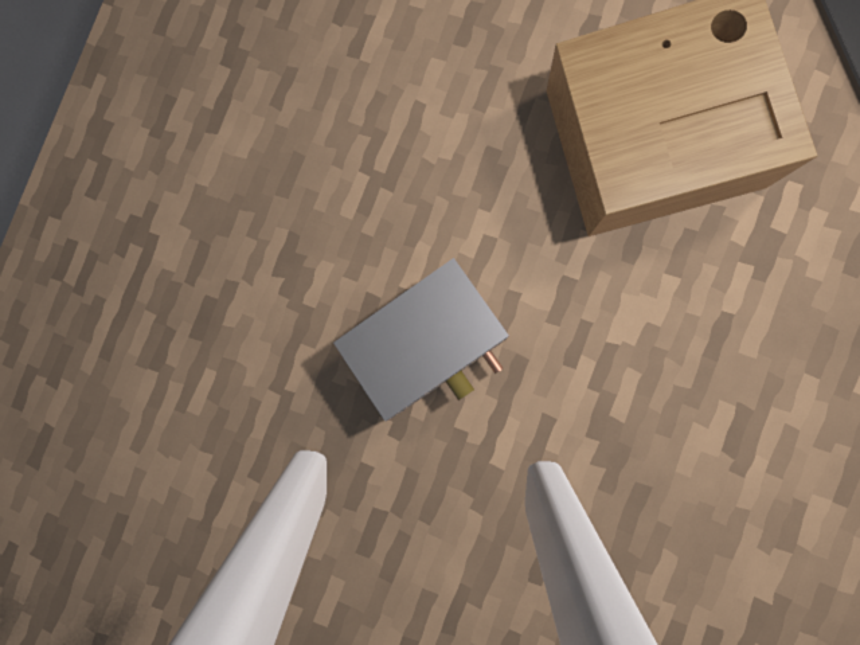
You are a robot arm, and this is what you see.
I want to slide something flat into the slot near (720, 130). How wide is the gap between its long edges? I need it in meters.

~0.03 m.

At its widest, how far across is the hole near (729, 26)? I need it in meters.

~0.02 m.

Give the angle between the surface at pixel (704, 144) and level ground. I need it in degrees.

~0°.

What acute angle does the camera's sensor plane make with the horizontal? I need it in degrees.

~8°.

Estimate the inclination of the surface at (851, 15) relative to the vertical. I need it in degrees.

~90°.

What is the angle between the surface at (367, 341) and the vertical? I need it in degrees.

~90°.

